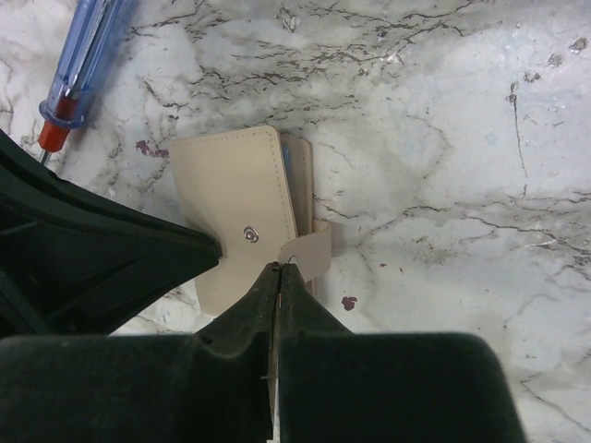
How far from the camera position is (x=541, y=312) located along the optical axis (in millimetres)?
156

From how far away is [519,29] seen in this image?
129 millimetres

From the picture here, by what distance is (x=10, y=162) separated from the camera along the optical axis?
0.456ft

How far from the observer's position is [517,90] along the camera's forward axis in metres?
0.14

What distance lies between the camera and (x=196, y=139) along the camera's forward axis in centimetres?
17.8

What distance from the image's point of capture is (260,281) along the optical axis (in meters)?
0.12

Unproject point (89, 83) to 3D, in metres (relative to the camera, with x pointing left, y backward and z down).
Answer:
(0.118, -0.202, -0.079)

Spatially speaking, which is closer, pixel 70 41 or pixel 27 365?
pixel 27 365

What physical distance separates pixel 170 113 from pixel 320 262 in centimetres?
11.8

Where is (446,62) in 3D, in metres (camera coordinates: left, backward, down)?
(-0.058, -0.142, -0.064)

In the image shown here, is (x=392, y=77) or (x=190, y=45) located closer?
(x=392, y=77)

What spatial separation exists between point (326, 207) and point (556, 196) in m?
0.10

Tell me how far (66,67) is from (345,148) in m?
0.16

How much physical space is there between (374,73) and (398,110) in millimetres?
19

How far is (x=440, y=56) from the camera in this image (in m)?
0.14

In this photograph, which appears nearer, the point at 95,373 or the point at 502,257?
the point at 95,373

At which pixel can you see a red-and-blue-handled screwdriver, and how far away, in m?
[81,69], 0.195 m

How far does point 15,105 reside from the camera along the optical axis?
9.90 inches
